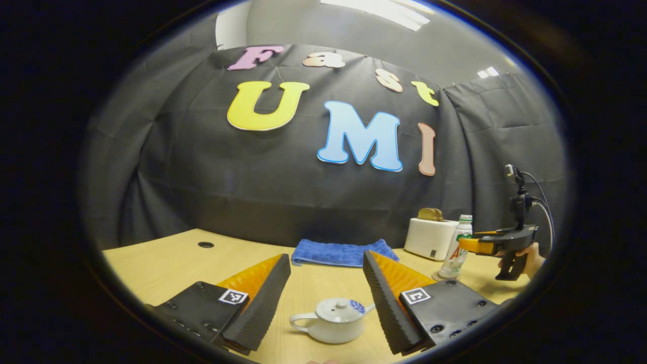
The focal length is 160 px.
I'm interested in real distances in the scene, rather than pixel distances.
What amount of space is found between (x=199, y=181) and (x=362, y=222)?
0.69m

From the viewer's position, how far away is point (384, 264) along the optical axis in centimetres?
11.2

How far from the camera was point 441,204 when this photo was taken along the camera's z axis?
67.5 centimetres

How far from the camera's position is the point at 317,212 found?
583 millimetres

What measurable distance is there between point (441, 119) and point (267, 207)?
110.6 centimetres

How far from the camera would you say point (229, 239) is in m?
0.51

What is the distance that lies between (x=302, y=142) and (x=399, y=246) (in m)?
0.66

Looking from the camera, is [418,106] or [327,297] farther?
[418,106]

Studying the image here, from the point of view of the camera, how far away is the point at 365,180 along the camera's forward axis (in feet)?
2.02

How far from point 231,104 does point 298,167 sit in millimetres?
473

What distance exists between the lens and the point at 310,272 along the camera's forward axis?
0.38m

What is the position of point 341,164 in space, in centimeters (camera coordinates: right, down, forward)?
(7.0, -10.0, 60.6)

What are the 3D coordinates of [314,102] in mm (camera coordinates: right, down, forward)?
(-39, -416, 610)

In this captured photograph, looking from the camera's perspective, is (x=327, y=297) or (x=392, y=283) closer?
(x=392, y=283)

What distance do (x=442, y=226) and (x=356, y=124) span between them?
1.858 ft

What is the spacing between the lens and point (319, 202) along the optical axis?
0.59 m

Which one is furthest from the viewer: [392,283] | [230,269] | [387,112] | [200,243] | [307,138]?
[387,112]

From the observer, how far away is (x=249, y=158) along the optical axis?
0.56 meters

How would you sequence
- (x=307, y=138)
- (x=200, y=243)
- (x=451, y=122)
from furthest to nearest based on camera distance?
(x=451, y=122), (x=307, y=138), (x=200, y=243)

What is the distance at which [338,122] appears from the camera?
61.8cm

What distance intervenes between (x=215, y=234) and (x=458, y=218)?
1.18m

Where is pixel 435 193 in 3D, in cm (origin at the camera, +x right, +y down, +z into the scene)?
(56.1, 3.8, 67.0)
